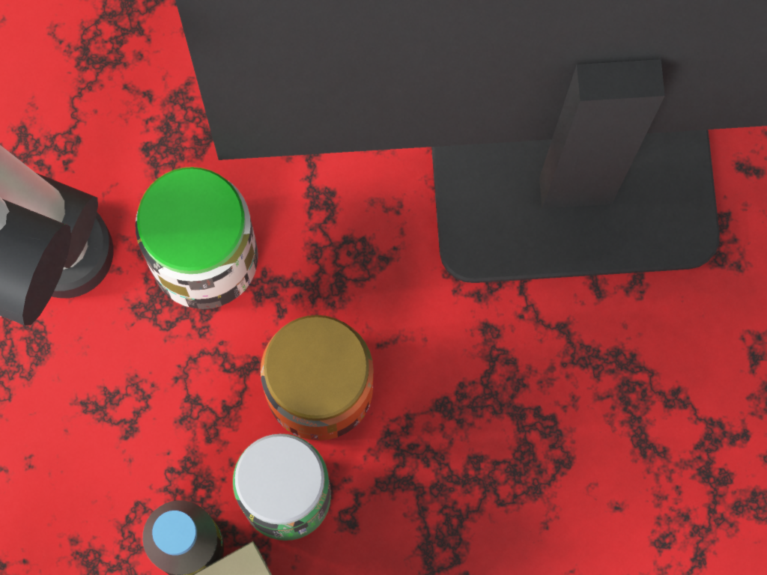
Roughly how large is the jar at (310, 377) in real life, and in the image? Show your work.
Real size: about 8.1 cm
Edges: (261, 377), (372, 377)
Apparent size = 372 - 261 = 111 px
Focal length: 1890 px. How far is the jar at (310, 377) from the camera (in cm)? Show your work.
Distance = focal length * real size / apparent size = 1890 * 8.1 / 111 = 137.9 cm
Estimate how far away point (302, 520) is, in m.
1.340
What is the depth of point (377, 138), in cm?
136.3
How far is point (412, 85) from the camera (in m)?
1.251
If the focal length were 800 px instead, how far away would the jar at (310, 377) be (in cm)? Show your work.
Distance = focal length * real size / apparent size = 800 * 8.1 / 111 = 58.4 cm
